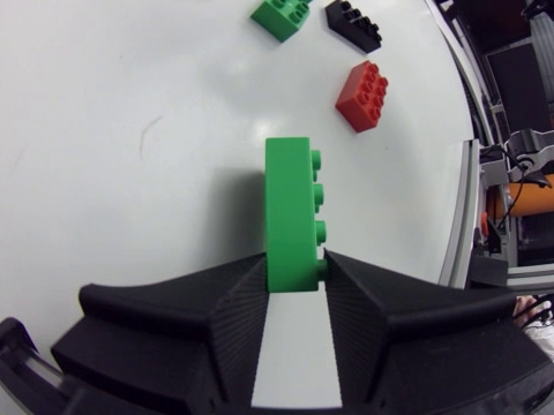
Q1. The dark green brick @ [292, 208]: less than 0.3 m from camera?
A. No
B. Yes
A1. B.

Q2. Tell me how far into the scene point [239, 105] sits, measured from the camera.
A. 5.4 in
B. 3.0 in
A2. A.

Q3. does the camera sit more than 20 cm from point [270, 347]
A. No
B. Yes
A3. A.

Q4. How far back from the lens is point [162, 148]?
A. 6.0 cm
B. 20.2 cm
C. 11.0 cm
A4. C.

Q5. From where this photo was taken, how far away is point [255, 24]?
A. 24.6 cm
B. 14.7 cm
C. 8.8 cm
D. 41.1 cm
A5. B.

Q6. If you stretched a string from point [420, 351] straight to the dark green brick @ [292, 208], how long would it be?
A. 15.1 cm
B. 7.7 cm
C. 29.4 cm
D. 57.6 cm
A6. B.

